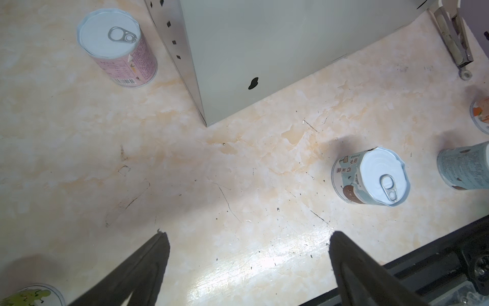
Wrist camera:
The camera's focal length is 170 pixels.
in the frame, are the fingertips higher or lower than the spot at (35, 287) Higher
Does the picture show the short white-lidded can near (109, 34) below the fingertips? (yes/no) No
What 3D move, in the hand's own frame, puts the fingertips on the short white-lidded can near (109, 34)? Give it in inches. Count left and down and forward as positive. [6.9, -4.3, 7.7]
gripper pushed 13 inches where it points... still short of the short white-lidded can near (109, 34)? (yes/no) No
